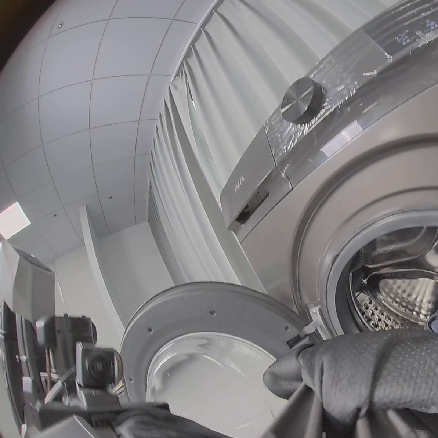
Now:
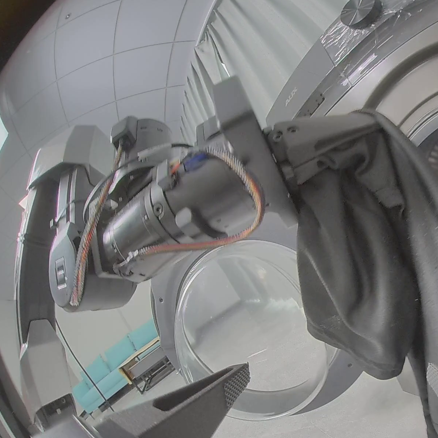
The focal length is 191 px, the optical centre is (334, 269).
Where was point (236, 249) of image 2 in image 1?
[195, 342]
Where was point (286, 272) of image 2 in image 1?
[242, 360]
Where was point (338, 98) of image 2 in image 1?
[281, 197]
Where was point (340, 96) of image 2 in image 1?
[282, 196]
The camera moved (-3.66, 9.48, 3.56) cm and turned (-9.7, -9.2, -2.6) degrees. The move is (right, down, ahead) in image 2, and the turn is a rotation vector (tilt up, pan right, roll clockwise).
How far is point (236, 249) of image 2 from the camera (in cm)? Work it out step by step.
Match in image 1: (195, 342)
Lens distortion: too large to triangulate
Depth ~ 27.9 cm
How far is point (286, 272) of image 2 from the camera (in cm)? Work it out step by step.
Match in image 1: (242, 360)
Lens distortion: too large to triangulate
Depth ~ 30.1 cm
